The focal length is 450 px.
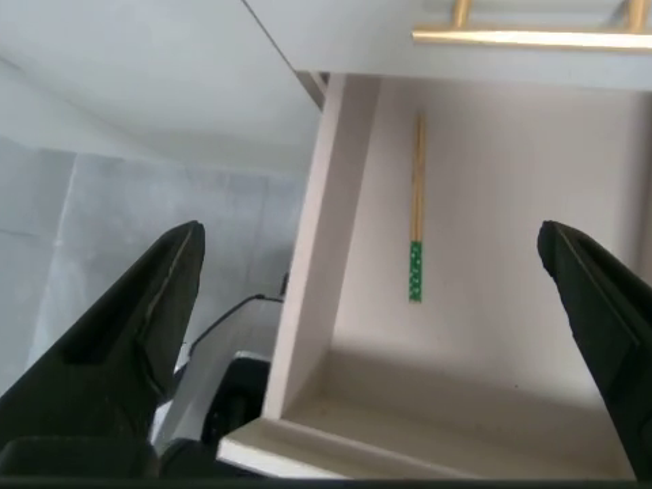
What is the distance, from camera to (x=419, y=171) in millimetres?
546

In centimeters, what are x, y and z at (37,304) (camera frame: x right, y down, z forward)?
(-74.2, 15.6, 116.5)

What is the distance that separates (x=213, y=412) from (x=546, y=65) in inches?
27.74

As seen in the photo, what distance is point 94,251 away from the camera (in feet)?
3.75

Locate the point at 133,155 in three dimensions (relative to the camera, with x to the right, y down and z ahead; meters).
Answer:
(-0.388, -0.180, 0.910)

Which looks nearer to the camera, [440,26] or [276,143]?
[440,26]

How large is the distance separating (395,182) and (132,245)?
2.615ft

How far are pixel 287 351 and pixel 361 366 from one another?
133mm

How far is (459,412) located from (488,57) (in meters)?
0.36

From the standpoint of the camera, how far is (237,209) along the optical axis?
3.402ft

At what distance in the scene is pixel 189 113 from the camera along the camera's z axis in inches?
22.21

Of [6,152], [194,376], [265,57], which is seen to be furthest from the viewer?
[6,152]

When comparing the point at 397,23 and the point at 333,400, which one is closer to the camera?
the point at 397,23

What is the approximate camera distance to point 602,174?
485 mm

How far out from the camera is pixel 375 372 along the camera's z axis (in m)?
0.52

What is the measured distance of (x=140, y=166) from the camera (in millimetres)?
1130

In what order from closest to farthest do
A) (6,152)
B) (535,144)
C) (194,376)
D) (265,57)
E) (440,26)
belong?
(440,26), (265,57), (535,144), (194,376), (6,152)

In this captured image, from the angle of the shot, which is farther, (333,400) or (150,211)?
(150,211)

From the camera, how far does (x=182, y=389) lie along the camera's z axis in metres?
0.78

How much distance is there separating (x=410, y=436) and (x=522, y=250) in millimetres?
240

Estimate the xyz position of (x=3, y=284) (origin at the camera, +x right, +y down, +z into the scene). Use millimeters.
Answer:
(-767, 95, 1080)

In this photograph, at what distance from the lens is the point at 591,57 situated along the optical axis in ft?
0.94

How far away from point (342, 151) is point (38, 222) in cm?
97.9
